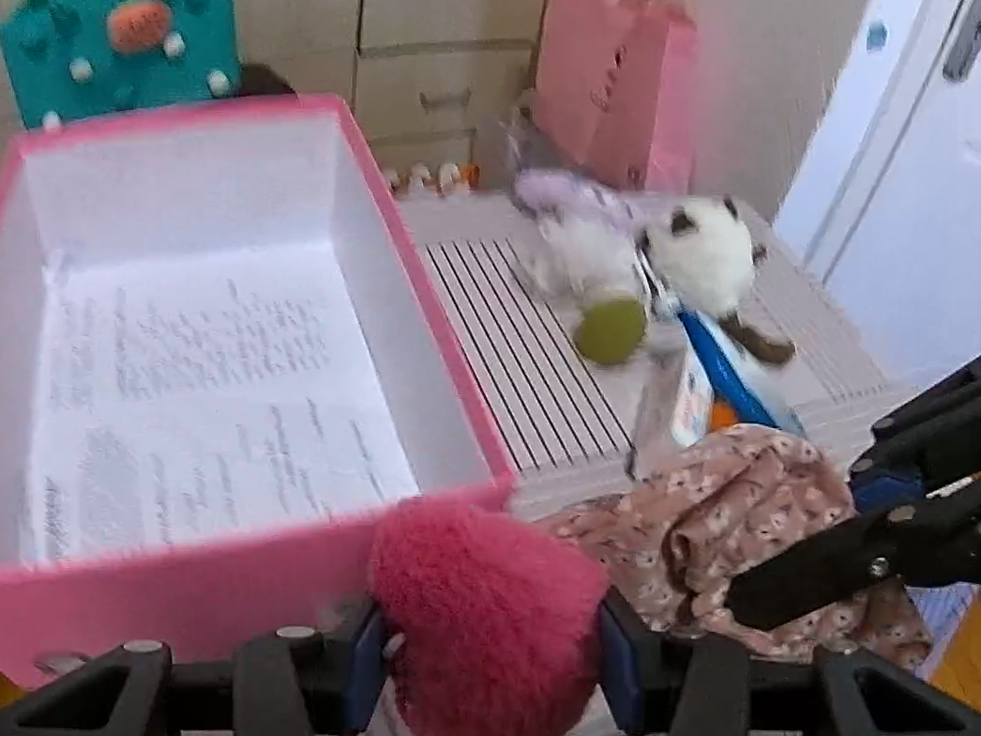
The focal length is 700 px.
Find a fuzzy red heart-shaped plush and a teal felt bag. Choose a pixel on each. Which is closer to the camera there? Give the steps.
Fuzzy red heart-shaped plush: pixel (489, 602), depth: about 12.9 cm
Teal felt bag: pixel (119, 34), depth: about 63.6 cm
Compare the depths: 12.9 < 63.6
Closer: fuzzy red heart-shaped plush
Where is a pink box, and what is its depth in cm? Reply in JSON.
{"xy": [135, 194], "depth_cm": 37.0}
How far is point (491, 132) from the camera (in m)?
1.231
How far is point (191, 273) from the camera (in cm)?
41.2
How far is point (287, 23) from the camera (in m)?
0.928
